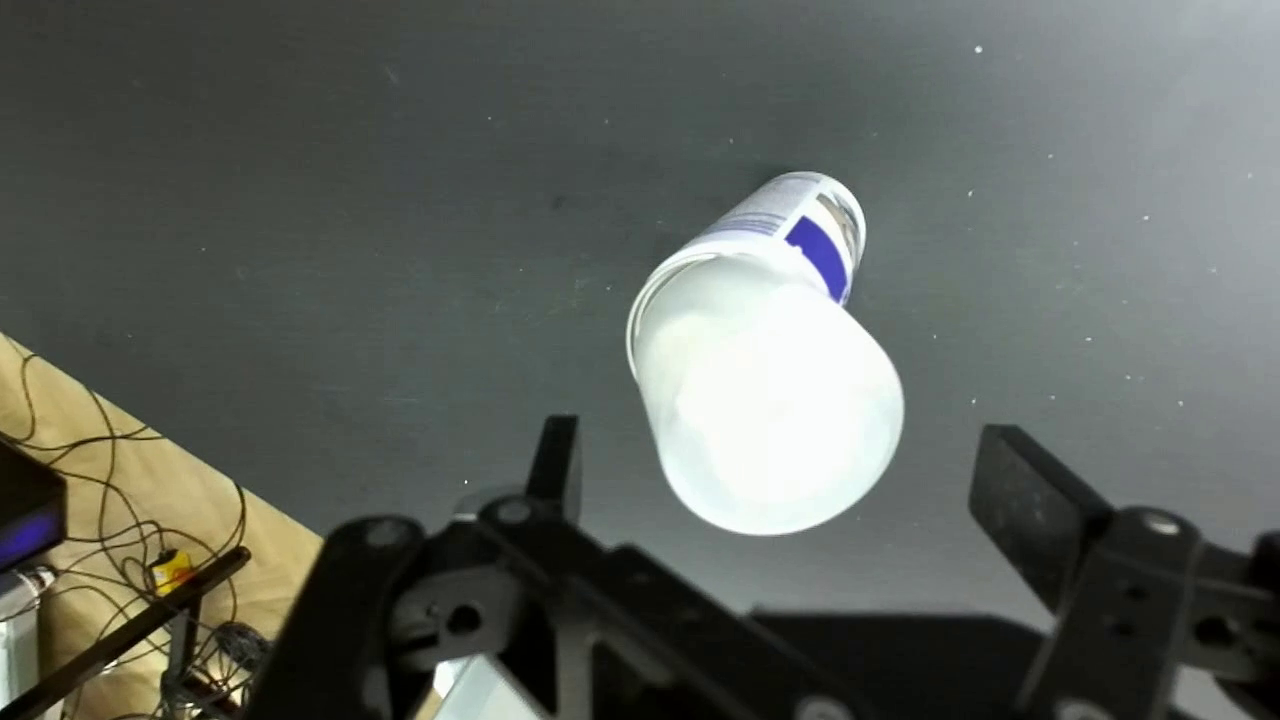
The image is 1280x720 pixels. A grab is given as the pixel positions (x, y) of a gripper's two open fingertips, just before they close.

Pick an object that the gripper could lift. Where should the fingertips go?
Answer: [[627, 396], [917, 314]]

